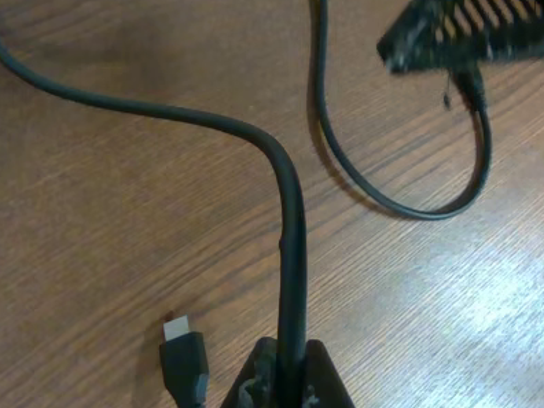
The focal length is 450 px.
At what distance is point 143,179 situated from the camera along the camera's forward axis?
0.786 ft

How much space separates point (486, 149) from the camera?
31.3cm

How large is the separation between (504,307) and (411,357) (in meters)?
0.081

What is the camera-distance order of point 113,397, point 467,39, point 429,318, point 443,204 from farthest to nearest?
1. point 443,204
2. point 429,318
3. point 113,397
4. point 467,39

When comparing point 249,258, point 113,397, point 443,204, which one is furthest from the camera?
point 443,204

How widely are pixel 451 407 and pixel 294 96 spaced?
21.3 cm

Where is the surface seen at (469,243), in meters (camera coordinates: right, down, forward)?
(0.133, 0.027, 0.292)

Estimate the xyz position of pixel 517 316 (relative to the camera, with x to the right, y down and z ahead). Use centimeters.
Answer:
(16.6, 7.7, 29.1)

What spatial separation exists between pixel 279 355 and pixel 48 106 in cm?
20.4

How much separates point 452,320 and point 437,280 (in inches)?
1.05

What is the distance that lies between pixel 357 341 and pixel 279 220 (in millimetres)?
83

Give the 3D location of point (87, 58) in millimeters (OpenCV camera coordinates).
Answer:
(-99, -78, 245)

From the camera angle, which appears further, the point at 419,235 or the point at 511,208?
the point at 511,208

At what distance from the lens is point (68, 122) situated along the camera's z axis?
23.5 centimetres

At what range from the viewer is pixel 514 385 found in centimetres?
27.9

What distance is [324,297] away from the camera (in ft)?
0.835

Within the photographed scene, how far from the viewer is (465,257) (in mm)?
289

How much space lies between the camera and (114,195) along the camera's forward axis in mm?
233

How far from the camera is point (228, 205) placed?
0.250 metres

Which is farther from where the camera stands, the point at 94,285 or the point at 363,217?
the point at 363,217

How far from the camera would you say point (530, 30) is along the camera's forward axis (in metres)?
0.148

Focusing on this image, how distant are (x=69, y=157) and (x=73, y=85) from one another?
3.9 centimetres

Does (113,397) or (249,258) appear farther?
(249,258)
